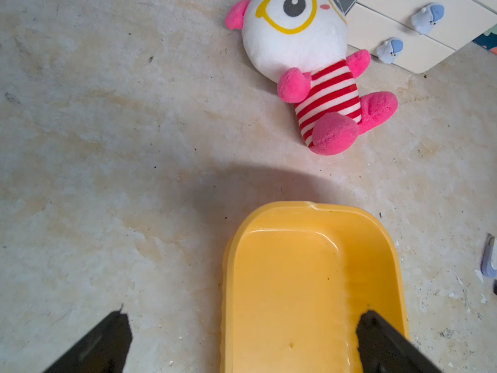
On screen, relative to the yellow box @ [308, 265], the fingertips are lower.
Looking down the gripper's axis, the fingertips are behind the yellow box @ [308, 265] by 0.14 m.
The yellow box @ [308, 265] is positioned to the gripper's right.
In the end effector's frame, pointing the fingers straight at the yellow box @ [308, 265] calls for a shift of 0.06 m to the right and 0.11 m down.
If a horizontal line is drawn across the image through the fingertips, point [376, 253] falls above it.
